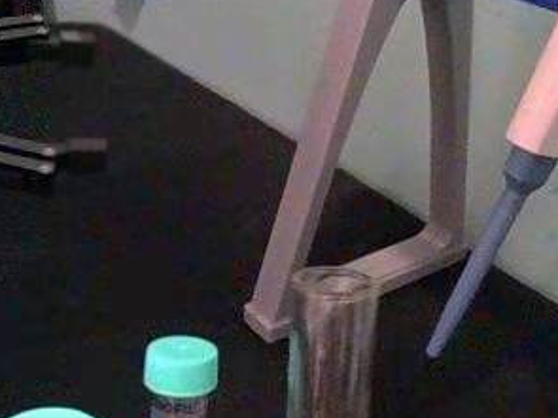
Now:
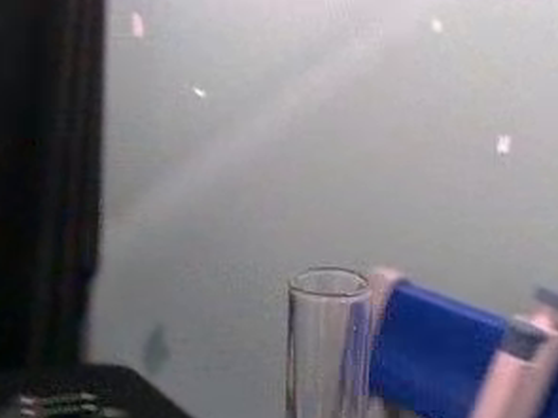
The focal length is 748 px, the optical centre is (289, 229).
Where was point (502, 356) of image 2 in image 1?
out of view
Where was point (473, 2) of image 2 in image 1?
out of view
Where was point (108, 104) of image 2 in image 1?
out of view
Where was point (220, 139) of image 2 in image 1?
out of view
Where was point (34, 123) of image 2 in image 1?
out of view
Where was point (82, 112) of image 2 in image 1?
out of view
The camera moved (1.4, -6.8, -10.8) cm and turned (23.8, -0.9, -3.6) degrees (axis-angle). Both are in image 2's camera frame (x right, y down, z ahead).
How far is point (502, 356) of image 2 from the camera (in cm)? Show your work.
Match in image 1: out of view, so can't triangulate
Depth by eye ~ 35.2 cm
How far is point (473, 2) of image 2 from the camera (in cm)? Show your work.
Match in image 1: out of view, so can't triangulate
Depth by eye ~ 54.4 cm
